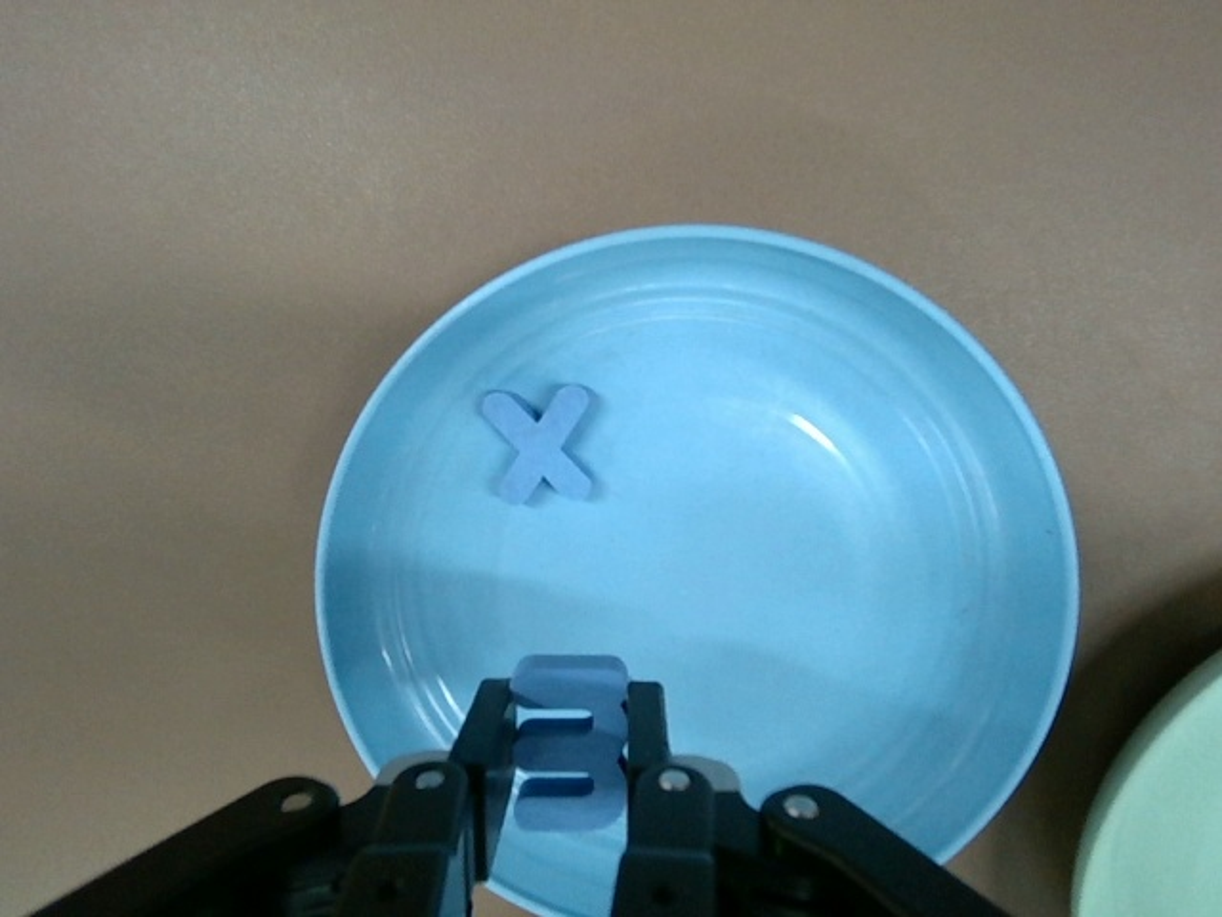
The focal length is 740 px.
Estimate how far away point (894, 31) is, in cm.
18.9
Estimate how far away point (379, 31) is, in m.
0.197
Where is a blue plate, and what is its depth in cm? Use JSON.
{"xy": [804, 511], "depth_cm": 20.7}
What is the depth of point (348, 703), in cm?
20.1
